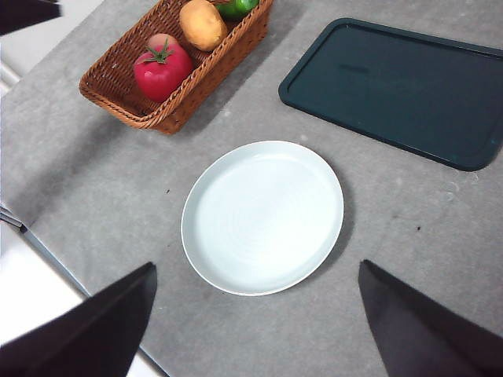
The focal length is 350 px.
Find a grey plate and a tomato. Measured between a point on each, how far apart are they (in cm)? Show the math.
Grey plate: pixel (264, 216), depth ≈ 39.8 cm
Tomato: pixel (162, 67), depth ≈ 47.6 cm
Offset across the image ≈ 23.5 cm
Depth offset = 47.6 − 39.8 = 7.8 cm
Total distance = √(offset across the image² + depth offset²) = √(23.5² + 7.8²) = 24.8 cm
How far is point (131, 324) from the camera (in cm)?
10.3
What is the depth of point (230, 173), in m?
0.44
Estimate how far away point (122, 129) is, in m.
0.55
